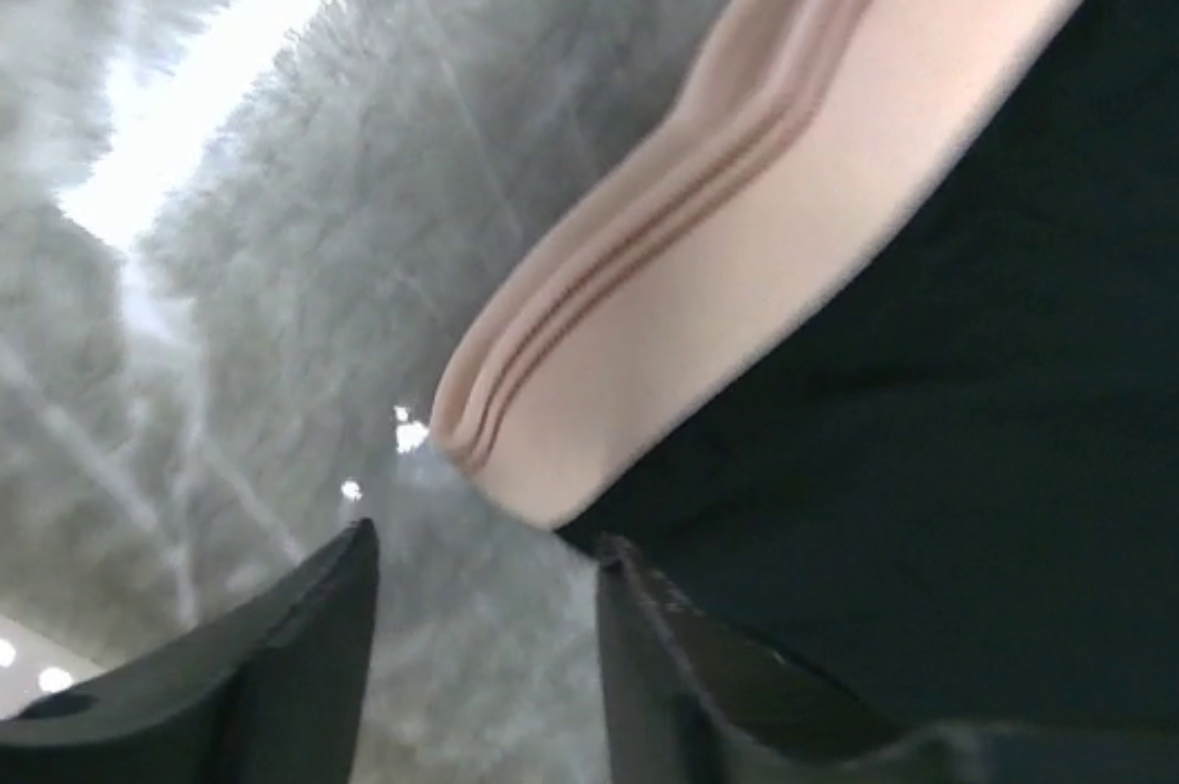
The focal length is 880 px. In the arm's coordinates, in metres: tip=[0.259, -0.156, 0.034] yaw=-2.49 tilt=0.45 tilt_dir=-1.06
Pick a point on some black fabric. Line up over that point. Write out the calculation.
Black fabric: at (961, 497)
Spot straight below the gripper: (484, 500)
Error right in the picture ≈ 0.092 m
Error up in the picture ≈ 0.000 m
Picture right, in the arm's axes = (cos(yaw), sin(yaw)) = (cos(-2.49), sin(-2.49)) = (-0.795, -0.606)
Picture up, in the arm's axes = (-sin(yaw), cos(yaw)) = (0.606, -0.795)
Move = error right × picture right + error up × picture up = 0.092 × (-0.795, -0.606) + 0.000 × (0.606, -0.795) = (-0.073, -0.056) m
New position = tip + move = (0.259, -0.156) + (-0.073, -0.056) = (0.186, -0.212) m
Length of the move = √((-0.073)² + (-0.056)²) = 0.092 m
Lined up before the move (within 0.02 m)? 0.092 ≥ 0.02, so no
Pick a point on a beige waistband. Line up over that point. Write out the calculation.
Beige waistband: at (883, 27)
Spot straight below the gripper: (484, 500)
Error right in the picture ≈ 0.057 m
Error up in the picture ≈ 0.081 m
Picture right, in the arm's axes = (cos(yaw), sin(yaw)) = (cos(-2.49), sin(-2.49)) = (-0.795, -0.606)
Picture up, in the arm's axes = (-sin(yaw), cos(yaw)) = (0.606, -0.795)
Move = error right × picture right + error up × picture up = 0.057 × (-0.795, -0.606) + 0.081 × (0.606, -0.795) = (0.004, -0.099) m
New position = tip + move = (0.259, -0.156) + (0.004, -0.099) = (0.263, -0.255) m
Length of the move = √(0.004² + (-0.099)²) = 0.099 m
Lined up before the move (within 0.02 m)? 0.099 ≥ 0.02, so no
